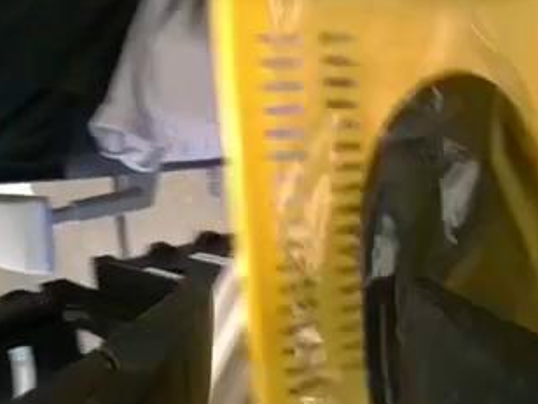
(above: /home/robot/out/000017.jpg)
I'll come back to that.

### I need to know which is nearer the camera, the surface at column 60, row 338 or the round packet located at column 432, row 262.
The round packet located at column 432, row 262.

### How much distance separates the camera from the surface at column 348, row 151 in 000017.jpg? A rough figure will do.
185 mm.

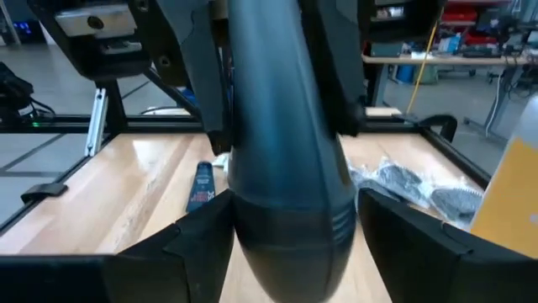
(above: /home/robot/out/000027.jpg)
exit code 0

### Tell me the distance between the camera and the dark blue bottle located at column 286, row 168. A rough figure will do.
76 mm.

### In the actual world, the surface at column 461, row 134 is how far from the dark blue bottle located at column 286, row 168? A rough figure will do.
3250 mm.

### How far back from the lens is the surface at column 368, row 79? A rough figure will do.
2479 mm.

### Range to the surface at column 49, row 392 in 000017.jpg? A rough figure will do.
62 mm.

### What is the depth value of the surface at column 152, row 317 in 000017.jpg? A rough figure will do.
84 mm.

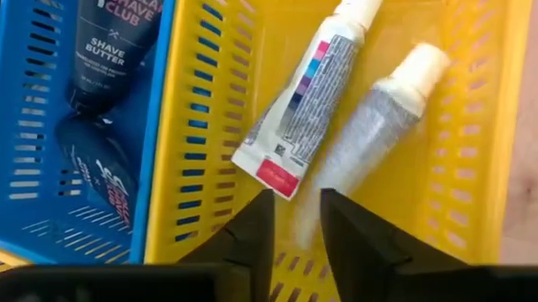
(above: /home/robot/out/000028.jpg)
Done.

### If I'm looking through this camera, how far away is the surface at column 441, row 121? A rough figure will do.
125 mm.

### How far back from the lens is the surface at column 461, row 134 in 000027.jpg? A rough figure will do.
2698 mm.

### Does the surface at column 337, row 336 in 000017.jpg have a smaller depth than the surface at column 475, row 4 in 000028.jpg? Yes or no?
No.

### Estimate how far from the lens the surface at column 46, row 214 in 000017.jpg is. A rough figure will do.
672 mm.

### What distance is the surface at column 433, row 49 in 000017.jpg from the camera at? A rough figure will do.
174 mm.

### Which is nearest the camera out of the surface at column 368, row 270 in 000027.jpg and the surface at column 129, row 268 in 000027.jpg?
The surface at column 129, row 268 in 000027.jpg.

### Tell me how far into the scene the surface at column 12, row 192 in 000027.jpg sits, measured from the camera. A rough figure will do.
1857 mm.

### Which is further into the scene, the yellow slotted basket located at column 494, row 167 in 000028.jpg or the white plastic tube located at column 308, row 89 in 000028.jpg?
The white plastic tube.

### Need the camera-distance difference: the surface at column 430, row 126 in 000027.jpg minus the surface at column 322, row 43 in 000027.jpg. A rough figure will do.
568 mm.

